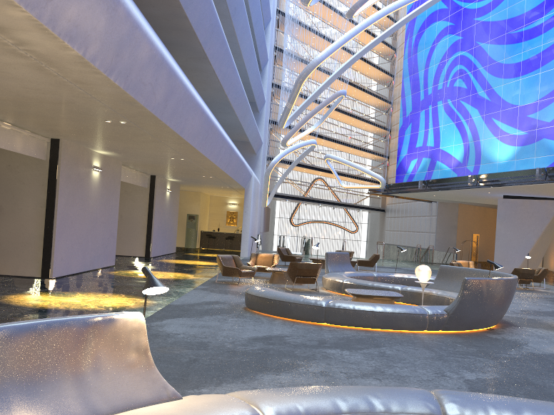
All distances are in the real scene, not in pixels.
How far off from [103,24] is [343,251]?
22115mm

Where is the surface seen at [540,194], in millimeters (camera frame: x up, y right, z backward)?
(660, 13083, -30866)

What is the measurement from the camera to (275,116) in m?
45.1

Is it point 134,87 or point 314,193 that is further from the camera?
point 314,193

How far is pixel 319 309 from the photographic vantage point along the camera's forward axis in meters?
10.7

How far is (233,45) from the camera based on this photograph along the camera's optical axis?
27194 millimetres

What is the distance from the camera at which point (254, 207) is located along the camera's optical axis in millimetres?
34729

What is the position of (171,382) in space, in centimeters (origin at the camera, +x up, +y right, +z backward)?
(-177, -106, -640)

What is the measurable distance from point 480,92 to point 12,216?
973 inches

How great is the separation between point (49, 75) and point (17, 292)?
19.0 feet

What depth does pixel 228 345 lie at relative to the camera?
8.51 meters

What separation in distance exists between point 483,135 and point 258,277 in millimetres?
17495

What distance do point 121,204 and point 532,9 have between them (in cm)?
2052

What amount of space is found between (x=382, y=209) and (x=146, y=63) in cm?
5140

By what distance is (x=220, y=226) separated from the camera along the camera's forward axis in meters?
43.4

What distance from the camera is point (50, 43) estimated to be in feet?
22.9

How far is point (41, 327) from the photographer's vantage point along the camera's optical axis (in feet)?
12.5

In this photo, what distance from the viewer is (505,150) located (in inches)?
1184

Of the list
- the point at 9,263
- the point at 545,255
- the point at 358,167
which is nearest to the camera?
the point at 9,263

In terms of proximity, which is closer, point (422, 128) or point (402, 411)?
point (402, 411)

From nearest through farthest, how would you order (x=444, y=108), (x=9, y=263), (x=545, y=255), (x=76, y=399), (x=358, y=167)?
(x=76, y=399) → (x=9, y=263) → (x=444, y=108) → (x=358, y=167) → (x=545, y=255)

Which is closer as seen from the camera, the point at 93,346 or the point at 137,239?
the point at 93,346

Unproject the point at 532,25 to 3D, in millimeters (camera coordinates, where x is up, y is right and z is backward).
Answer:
(8422, 11814, -28837)
